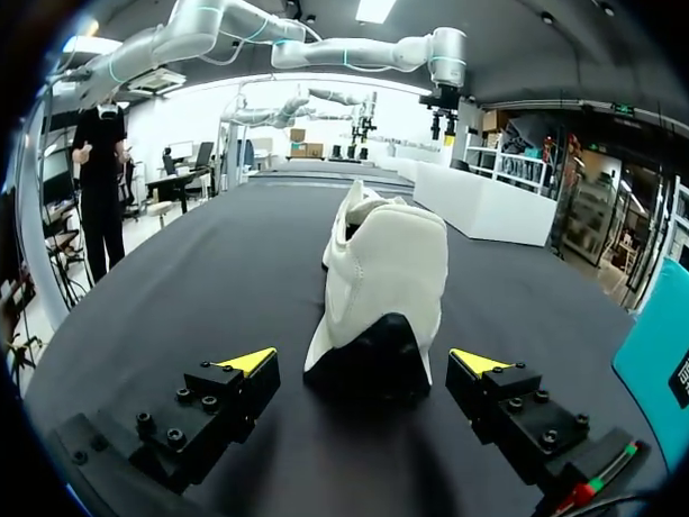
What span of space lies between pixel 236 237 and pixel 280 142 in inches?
182.79

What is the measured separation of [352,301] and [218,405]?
3.08 inches

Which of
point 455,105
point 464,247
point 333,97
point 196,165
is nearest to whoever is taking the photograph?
point 464,247

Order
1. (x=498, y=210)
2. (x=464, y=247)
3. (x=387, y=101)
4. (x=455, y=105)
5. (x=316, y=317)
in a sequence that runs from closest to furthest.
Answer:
(x=316, y=317) → (x=464, y=247) → (x=498, y=210) → (x=455, y=105) → (x=387, y=101)

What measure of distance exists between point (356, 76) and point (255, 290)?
491.7 cm

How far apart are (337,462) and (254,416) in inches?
2.31

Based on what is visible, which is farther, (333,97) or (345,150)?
(345,150)

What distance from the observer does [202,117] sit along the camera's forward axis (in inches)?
146.92

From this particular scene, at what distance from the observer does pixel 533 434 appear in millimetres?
33

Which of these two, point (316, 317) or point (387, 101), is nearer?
point (316, 317)

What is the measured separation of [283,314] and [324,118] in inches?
97.97

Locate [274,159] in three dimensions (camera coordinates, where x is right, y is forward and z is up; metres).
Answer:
(-1.368, 4.144, 1.916)

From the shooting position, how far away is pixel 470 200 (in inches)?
18.19

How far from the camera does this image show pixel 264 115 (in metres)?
1.515

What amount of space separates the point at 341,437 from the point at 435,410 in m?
0.066

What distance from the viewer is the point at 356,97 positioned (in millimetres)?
1381

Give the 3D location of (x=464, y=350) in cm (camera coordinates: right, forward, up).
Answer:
(10.6, 17.9, -8.2)

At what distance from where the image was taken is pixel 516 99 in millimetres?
2750

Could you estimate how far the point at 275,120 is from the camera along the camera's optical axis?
4.929ft

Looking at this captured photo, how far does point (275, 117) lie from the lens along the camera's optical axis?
147.7cm

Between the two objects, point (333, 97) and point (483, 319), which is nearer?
point (483, 319)

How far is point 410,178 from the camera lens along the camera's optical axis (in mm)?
1504

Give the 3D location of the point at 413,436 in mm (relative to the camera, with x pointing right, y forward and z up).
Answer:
(40, 110, -109)
